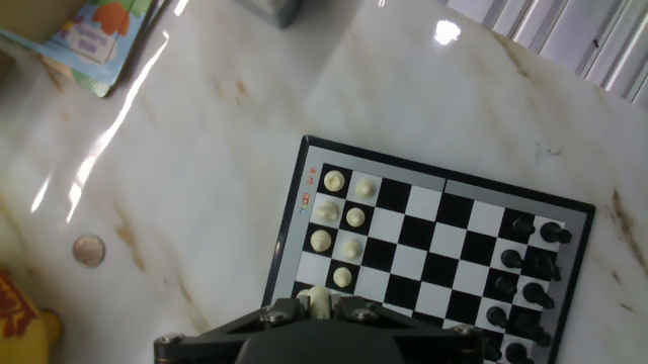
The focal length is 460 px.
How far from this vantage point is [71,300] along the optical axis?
360 mm

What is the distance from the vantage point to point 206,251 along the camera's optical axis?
356 mm

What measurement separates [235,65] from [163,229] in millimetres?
139

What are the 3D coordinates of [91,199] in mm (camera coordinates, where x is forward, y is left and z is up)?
(357, 183, -17)

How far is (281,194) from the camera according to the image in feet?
1.16

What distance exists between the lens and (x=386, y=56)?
0.35 metres

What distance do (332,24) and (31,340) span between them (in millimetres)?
308

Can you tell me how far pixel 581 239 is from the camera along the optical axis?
33.5 centimetres

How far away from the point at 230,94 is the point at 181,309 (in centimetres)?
17.2

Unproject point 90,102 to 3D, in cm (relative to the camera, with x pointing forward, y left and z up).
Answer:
(35.4, 18.2, 5.8)

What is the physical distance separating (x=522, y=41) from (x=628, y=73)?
83mm

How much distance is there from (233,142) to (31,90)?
16.1 centimetres

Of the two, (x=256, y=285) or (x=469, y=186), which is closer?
(x=469, y=186)

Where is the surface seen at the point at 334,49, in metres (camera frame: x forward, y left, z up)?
(0.349, -0.006, 0.098)

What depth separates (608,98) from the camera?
346 millimetres

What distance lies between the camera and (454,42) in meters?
0.35

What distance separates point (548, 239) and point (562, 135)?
0.08 meters

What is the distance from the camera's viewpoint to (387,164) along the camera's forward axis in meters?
0.34

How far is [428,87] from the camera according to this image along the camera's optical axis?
1.143 feet
